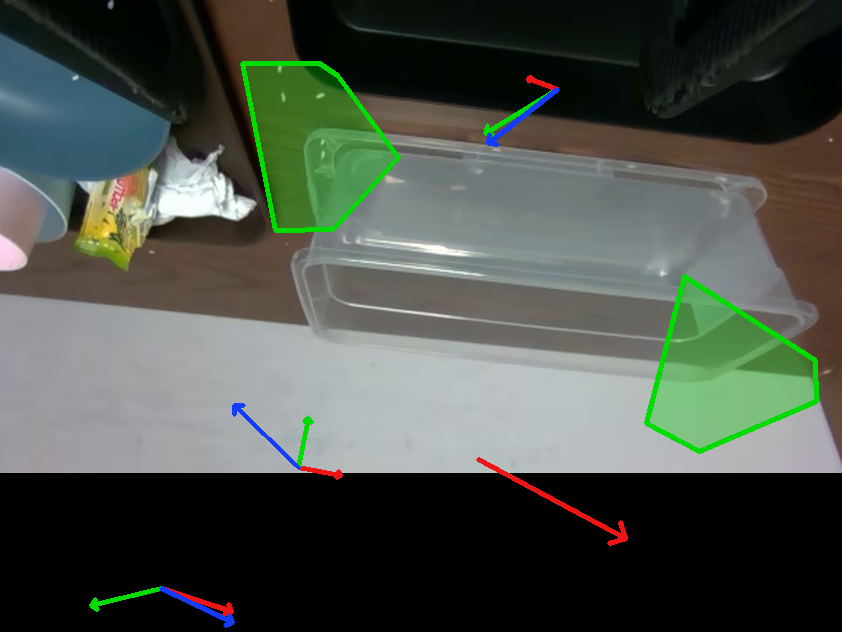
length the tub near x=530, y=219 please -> 29.5 cm
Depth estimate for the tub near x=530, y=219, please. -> 30.9 cm
